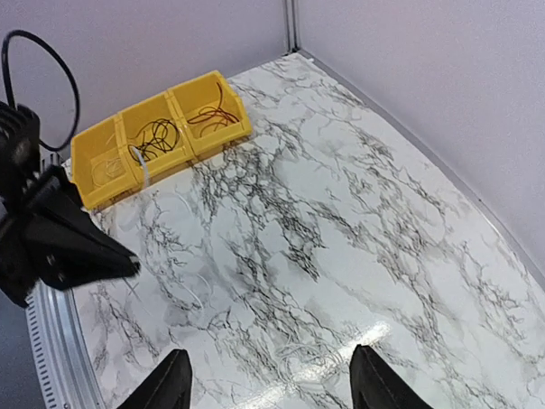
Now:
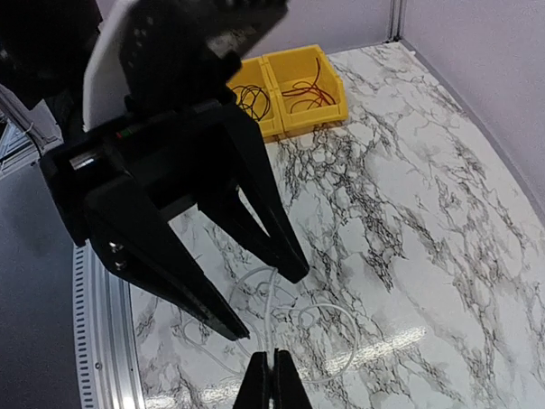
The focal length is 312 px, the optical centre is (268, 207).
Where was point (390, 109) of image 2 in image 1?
[292, 116]
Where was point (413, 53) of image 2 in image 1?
[311, 60]
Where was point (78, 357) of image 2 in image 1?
[47, 402]
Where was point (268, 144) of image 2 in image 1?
[182, 172]
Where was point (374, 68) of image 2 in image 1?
[275, 81]
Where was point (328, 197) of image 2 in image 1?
[244, 207]
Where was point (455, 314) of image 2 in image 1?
[386, 288]
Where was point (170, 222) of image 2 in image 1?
hidden
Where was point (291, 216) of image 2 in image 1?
[213, 231]
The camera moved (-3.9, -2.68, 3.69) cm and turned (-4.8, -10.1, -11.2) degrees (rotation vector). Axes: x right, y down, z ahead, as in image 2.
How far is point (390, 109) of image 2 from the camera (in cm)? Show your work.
Match in image 1: (292, 116)
Lens distortion: too large to triangulate
Depth: about 56.4 cm
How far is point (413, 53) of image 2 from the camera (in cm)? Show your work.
Match in image 1: (311, 60)
Lens distortion: too large to triangulate
Depth: about 65.1 cm
